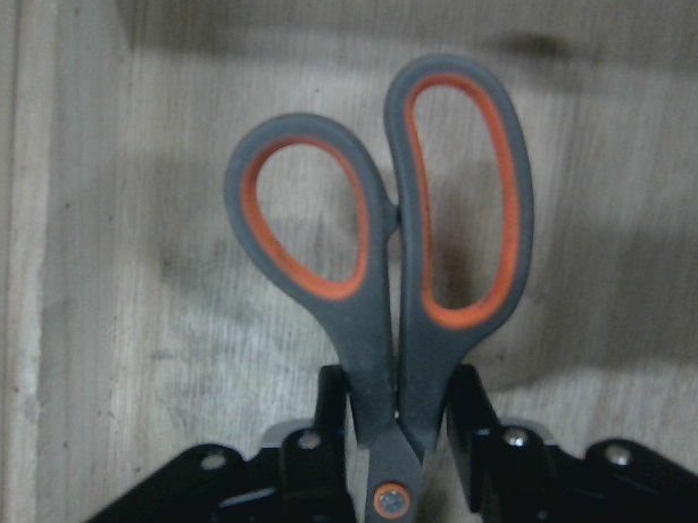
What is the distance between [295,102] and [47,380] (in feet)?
0.349

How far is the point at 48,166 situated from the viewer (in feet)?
0.458

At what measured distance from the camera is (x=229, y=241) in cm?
17.0

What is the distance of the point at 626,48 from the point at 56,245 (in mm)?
172

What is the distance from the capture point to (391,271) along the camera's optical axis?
0.163 meters

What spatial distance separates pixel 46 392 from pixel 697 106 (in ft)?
0.674

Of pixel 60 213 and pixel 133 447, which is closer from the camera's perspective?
pixel 60 213

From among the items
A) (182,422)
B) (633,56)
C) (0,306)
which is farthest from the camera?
(182,422)

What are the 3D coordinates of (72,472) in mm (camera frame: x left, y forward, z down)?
(86, 168, 66)

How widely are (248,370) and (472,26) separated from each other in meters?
0.127

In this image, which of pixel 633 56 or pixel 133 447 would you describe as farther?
pixel 133 447

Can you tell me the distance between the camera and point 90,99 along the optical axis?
0.151 metres

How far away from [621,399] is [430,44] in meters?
0.126

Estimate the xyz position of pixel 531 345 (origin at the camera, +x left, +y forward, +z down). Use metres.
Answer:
(-0.058, 0.167, 0.027)

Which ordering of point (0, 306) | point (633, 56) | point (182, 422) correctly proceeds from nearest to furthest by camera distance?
point (0, 306)
point (633, 56)
point (182, 422)

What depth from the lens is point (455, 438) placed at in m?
0.132

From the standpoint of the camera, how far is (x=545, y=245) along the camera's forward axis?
0.535 feet

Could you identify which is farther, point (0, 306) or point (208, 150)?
point (208, 150)

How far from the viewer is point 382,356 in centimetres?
13.8

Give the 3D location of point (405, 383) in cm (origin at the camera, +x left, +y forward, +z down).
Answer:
(-1.5, 14.0, 3.2)

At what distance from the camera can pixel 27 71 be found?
131 mm

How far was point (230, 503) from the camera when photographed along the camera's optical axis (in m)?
0.099

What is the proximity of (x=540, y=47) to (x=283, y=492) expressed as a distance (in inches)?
5.48
